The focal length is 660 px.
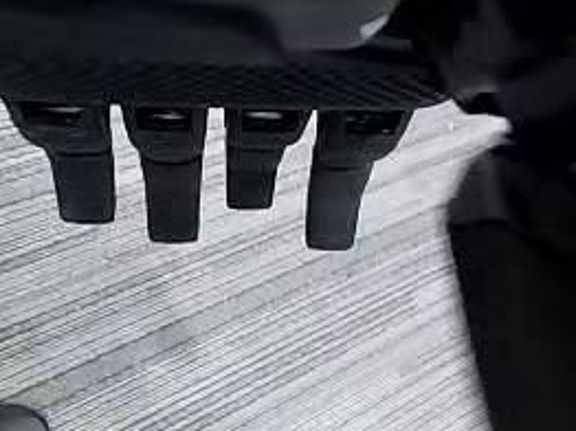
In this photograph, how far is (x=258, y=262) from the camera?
2.164 ft

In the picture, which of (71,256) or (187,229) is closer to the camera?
(187,229)

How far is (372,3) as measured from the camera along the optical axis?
0.066 meters

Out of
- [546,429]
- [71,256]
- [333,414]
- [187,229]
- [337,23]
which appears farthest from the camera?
[333,414]

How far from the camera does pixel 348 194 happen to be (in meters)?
0.191

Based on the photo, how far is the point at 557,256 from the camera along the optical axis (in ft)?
0.249

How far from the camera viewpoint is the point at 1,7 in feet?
0.212

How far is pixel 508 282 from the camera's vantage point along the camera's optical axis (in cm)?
8.7

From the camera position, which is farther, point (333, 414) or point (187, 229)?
point (333, 414)

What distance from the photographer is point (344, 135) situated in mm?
165

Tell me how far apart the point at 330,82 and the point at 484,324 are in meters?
0.041

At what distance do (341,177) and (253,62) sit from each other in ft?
0.345

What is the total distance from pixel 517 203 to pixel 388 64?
2.7cm

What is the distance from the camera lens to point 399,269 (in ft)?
2.388

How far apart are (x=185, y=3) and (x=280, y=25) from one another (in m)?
0.010

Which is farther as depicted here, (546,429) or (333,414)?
(333,414)

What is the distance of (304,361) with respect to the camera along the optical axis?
0.672 m

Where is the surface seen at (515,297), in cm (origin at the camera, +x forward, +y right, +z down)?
(8.6, 2.9, 1.0)

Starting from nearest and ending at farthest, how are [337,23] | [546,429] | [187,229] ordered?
[337,23]
[546,429]
[187,229]

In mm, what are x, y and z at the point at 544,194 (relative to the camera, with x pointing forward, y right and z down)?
(74, 28, -2)

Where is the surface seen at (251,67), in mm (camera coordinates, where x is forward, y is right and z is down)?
(85, -5, -19)

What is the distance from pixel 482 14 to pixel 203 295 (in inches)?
22.62

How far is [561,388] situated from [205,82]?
6.0 centimetres
